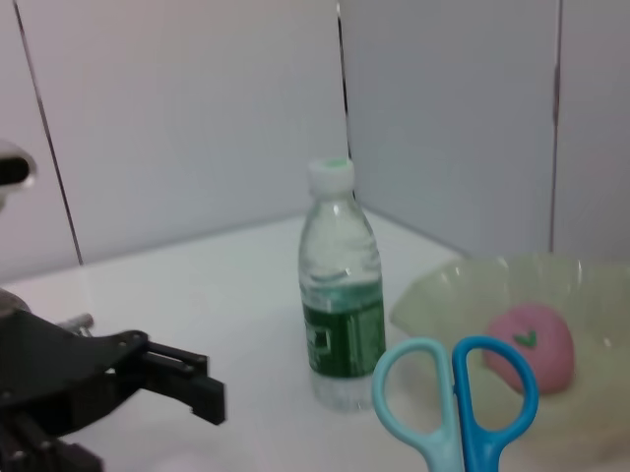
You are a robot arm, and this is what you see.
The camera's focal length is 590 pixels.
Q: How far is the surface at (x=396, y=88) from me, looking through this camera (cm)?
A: Depth: 73.5 cm.
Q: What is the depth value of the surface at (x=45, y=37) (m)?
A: Approximately 0.687 m.
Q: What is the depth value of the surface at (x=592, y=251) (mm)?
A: About 521 mm from the camera.
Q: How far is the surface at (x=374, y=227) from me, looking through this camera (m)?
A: Close to 0.801 m.
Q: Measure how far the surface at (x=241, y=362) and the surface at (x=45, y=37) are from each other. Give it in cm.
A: Straight line: 45.1 cm.
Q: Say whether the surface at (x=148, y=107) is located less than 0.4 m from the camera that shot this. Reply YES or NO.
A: NO
